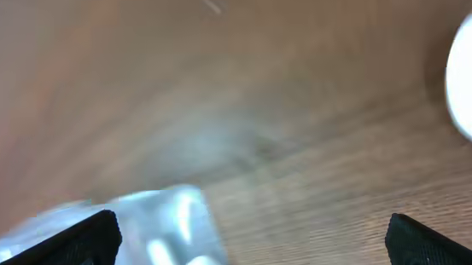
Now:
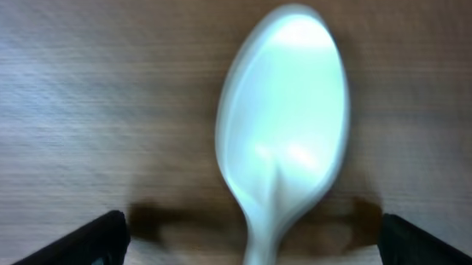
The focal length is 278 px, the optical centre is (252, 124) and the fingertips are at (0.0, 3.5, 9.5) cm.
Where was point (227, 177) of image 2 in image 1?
[470, 134]
